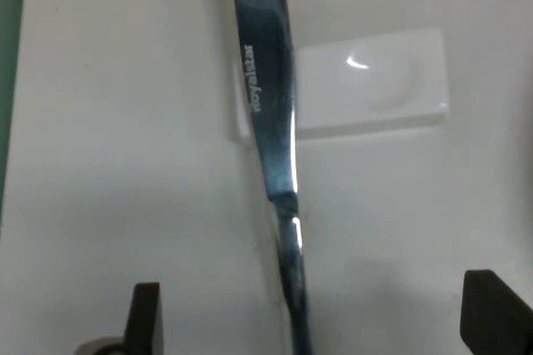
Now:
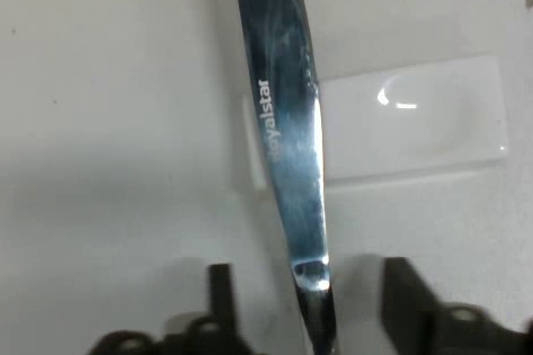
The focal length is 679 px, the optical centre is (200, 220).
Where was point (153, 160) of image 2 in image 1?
[162, 115]
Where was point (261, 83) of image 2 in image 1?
[249, 49]
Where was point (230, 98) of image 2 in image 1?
[227, 64]
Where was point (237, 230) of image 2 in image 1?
[228, 173]
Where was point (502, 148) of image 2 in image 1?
[442, 104]
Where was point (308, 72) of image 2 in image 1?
[286, 40]
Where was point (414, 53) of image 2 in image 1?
[379, 28]
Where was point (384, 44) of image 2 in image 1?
[355, 21]
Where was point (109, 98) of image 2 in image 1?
[129, 63]
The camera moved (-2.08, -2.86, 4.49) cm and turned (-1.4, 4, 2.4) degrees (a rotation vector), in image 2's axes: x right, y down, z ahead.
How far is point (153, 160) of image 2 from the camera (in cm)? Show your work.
In image 1: (162, 115)
Lens distortion: small
Without the rotation = (162, 115) rotated by (1.4, -4, -2.4) degrees = (109, 100)
Shift in y = 100 − 160 = -60 px
Pixels from centre = 100 − 220 = -120 px
Depth = (focal length × move down − pixels from centre × move ahead) / shift = (679 × (-2.86) − (-120) × 4.49) / (-60) = (-1941.94 − (-538.8)) / (-60) = -1403.14 / (-60) = 23.4 cm
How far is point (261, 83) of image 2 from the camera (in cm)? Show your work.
In image 1: (249, 49)
Lens distortion: small
Without the rotation = (249, 49) rotated by (1.4, -4, -2.4) degrees = (194, 31)
Shift in x = 194 − 261 = -67 px
Pixels from centre = 194 − 200 = -6 px
Depth = (focal length × move right − pixels from centre × move ahead) / shift = (679 × (-2.08) − (-6) × 4.49) / (-67) = (-1412.32 − (-26.94)) / (-67) = -1385.38 / (-67) = 20.7 cm
